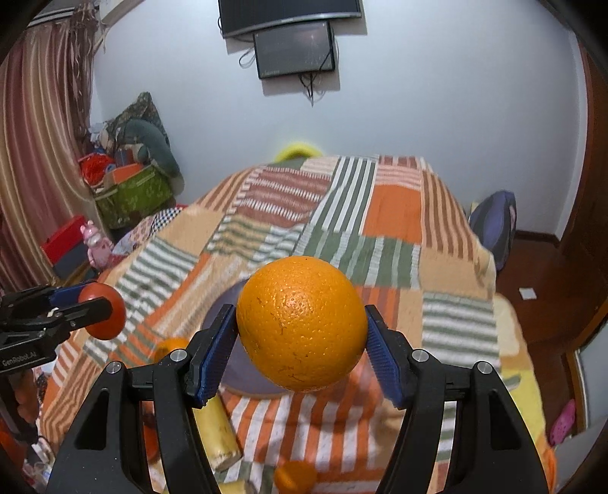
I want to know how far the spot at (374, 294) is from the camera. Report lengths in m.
About 0.318 m from the camera.
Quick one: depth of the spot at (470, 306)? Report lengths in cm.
The camera is 26.6 cm from the spot at (470, 306).
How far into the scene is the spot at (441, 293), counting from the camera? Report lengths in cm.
Estimated at 29.3 cm.
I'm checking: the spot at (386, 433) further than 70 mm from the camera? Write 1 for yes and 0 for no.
1
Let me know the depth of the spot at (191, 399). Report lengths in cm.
6.0 cm, roughly.
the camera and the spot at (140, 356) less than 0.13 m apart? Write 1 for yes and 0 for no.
0
